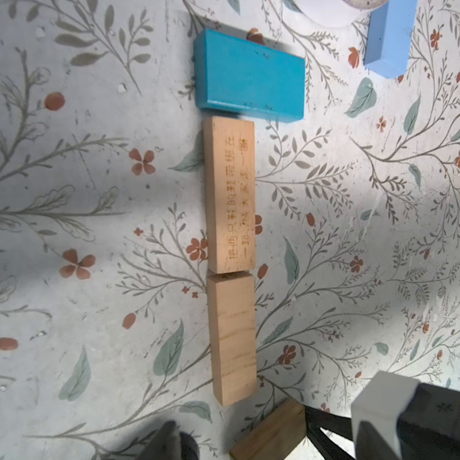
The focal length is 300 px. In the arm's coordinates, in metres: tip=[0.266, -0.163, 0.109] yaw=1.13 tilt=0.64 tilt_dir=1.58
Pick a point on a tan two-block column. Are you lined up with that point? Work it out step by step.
Tan two-block column: at (230, 194)
Where the gripper would land if lowered straight down: (176, 333)
Gap right in the image ≈ 0.028 m
Gap up in the image ≈ 0.072 m
Image right, in the arm's axes = (cos(yaw), sin(yaw)) = (cos(1.13), sin(1.13)) = (0.427, 0.904)
Image up, in the arm's axes = (-sin(yaw), cos(yaw)) = (-0.904, 0.427)
Move = gap right · image right + gap up · image up = 0.028 · (0.427, 0.904) + 0.072 · (-0.904, 0.427) = (-0.053, 0.056) m
Goal = tip + move = (0.266, -0.163) + (-0.053, 0.056) = (0.213, -0.107) m
Length of the move = √((-0.053)² + 0.056²) = 0.077 m
Lined up (within 0.02 m)? 0.077 ≥ 0.02, so no
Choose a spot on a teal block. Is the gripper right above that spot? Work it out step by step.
Teal block: at (249, 76)
Where the gripper would land if lowered straight down: (176, 333)
Gap right in the image ≈ 0.038 m
Gap up in the image ≈ 0.125 m
Image right, in the arm's axes = (cos(yaw), sin(yaw)) = (cos(1.13), sin(1.13)) = (0.427, 0.904)
Image up, in the arm's axes = (-sin(yaw), cos(yaw)) = (-0.904, 0.427)
Move = gap right · image right + gap up · image up = 0.038 · (0.427, 0.904) + 0.125 · (-0.904, 0.427) = (-0.097, 0.088) m
Goal = tip + move = (0.266, -0.163) + (-0.097, 0.088) = (0.169, -0.075) m
Length of the move = √((-0.097)² + 0.088²) = 0.131 m
Lined up (within 0.02 m)? 0.131 ≥ 0.02, so no
